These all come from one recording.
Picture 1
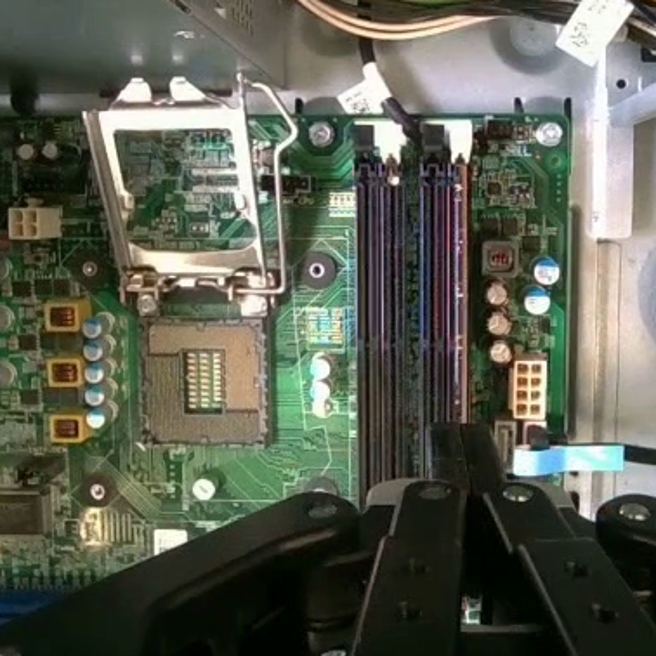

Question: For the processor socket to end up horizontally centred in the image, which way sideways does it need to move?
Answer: Right

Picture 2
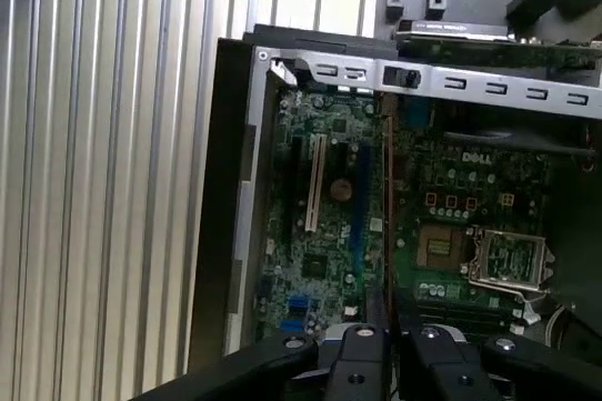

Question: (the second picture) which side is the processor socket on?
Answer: Right

